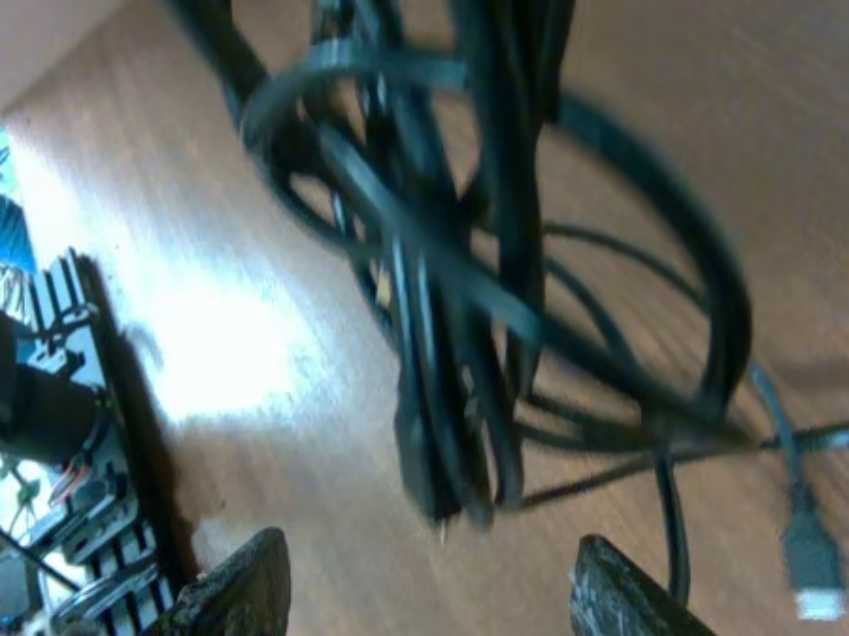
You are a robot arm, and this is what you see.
[request] The small plug less wide than 40 millimetres?
(A) Yes
(B) No
[reply] A
[request] What's the overall length of the small plug?
(A) 137 millimetres
(B) 58 millimetres
(C) 37 millimetres
(D) 89 millimetres
[reply] B
